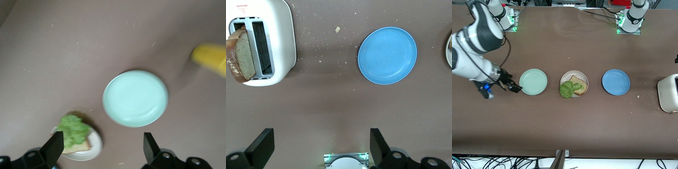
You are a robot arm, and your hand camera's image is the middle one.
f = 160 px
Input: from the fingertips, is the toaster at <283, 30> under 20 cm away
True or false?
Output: false
